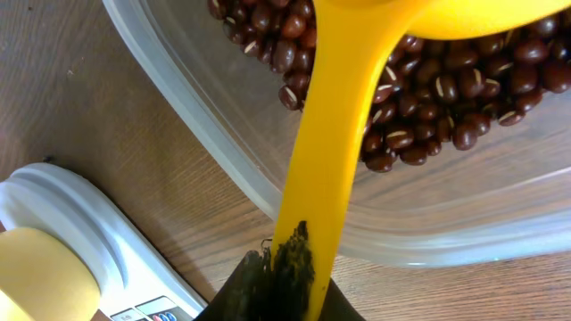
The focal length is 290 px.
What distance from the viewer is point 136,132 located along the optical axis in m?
0.194

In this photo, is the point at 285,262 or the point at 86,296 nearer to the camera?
the point at 285,262

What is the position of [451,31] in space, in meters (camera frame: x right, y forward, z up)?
(0.041, 0.071, 0.032)

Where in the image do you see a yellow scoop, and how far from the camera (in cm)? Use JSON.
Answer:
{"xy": [330, 134], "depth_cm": 6.8}

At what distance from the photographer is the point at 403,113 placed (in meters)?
0.079

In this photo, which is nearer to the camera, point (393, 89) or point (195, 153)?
point (393, 89)

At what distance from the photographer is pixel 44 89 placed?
215mm

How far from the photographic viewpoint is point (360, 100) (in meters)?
0.067

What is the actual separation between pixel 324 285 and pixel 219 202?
0.136 m

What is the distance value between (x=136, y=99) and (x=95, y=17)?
0.162ft

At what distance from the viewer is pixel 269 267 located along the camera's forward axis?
7.3 cm

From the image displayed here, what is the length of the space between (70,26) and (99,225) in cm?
14.4

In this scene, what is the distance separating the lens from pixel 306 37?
7.8cm

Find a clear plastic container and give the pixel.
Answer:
(245, 134)

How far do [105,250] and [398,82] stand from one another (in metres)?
0.245

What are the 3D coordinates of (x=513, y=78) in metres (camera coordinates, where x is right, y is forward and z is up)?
(0.056, 0.069, 0.020)

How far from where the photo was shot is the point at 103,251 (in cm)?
22.6

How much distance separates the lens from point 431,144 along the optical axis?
7.7 centimetres

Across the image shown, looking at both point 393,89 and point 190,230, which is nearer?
point 393,89
